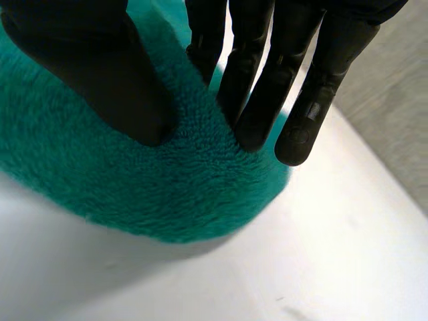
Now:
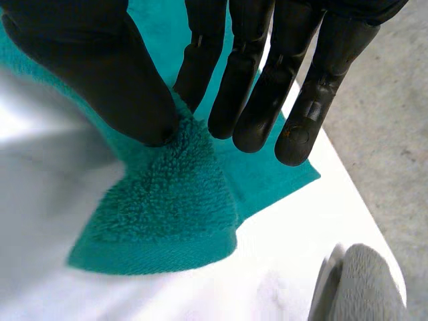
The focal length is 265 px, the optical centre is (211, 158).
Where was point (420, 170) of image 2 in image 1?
out of view
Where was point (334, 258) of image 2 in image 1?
out of view
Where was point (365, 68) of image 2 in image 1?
out of view
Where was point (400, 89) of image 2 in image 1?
out of view
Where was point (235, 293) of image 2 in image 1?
out of view
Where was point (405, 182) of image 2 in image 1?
out of view
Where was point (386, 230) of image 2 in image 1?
out of view
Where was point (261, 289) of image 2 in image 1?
out of view
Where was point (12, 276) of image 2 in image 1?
out of view
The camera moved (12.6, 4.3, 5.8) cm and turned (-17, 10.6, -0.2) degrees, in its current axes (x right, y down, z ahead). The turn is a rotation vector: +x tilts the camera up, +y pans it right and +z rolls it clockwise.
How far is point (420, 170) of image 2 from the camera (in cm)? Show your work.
In image 1: out of view, so can't triangulate
Depth by eye ≈ 47.0 cm
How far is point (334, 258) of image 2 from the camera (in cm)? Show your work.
In image 1: out of view, so can't triangulate
Depth by eye ≈ 33.1 cm
